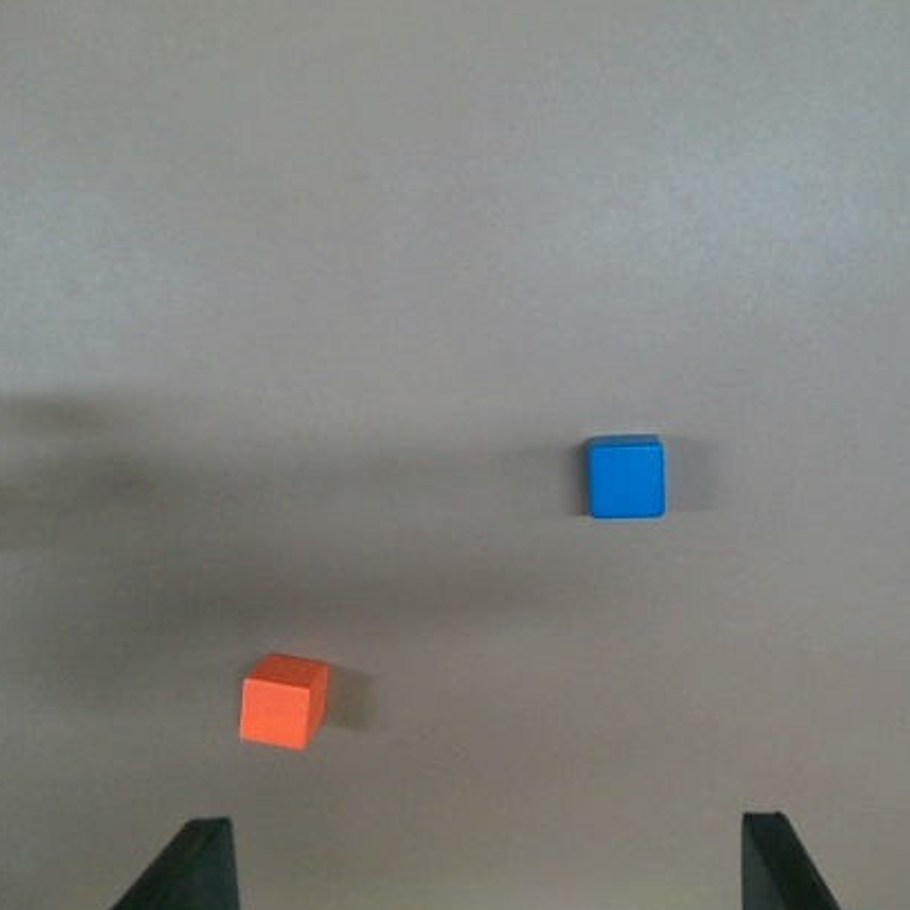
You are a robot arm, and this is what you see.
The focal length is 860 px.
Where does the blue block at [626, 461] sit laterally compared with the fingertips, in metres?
right: 0.068 m
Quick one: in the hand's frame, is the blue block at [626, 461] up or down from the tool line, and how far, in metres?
up: 0.048 m
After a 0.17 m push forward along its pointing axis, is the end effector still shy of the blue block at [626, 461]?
yep
